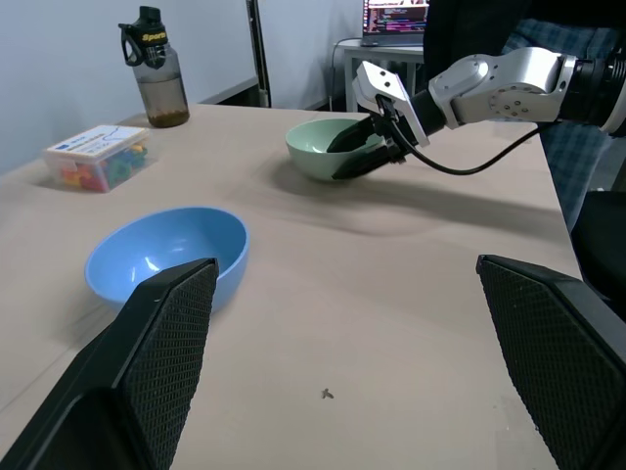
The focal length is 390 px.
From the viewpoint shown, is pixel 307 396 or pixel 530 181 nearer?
pixel 307 396

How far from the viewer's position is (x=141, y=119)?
80.1cm

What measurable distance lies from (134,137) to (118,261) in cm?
30.6

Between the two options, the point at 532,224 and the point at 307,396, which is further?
the point at 532,224

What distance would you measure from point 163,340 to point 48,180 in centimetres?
66.1

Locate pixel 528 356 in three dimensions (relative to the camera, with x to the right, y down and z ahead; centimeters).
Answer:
(4.5, 2.5, 8.0)

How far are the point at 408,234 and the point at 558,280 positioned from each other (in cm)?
33.7

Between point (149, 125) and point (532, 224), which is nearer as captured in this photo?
point (532, 224)

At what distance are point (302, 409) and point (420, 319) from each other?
119 mm

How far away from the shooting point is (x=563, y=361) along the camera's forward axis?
6.9 centimetres

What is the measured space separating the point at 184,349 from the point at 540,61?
40.4 cm

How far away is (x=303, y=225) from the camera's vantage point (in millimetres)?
432

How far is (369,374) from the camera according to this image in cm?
27.4

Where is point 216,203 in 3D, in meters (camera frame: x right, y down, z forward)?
(-0.124, -0.044, 0.491)

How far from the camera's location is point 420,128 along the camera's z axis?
0.409 m

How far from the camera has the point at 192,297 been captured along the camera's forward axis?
0.084 m

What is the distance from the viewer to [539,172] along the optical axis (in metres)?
0.496

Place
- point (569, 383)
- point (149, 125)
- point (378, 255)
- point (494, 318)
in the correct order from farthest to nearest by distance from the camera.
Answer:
point (149, 125) → point (378, 255) → point (494, 318) → point (569, 383)

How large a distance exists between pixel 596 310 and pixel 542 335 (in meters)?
0.011

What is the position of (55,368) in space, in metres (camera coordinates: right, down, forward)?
(-0.202, 0.102, 0.298)

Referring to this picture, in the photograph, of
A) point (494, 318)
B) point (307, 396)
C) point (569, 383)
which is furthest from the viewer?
point (307, 396)

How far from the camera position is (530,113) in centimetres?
37.5

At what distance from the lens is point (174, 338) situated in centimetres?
7.3
